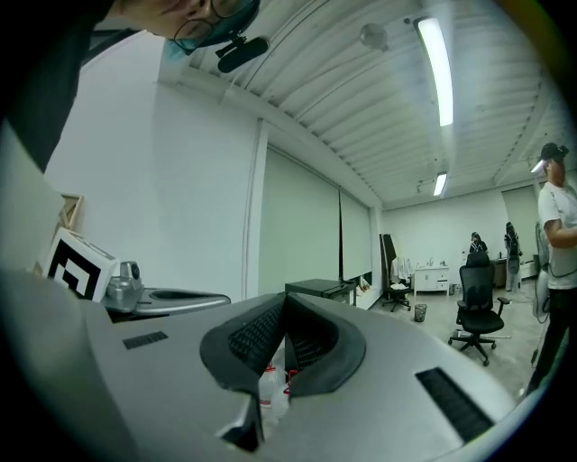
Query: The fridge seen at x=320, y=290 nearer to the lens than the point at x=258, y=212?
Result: Yes
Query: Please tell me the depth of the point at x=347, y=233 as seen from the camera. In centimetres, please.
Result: Around 267.8 cm
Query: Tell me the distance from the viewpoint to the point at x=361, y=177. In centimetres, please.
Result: Around 282.4 cm
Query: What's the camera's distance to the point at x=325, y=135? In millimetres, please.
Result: Around 1792 mm
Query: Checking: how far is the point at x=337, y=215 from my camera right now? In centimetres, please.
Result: Around 251.9 cm
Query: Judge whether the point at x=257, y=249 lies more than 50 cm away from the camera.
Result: Yes
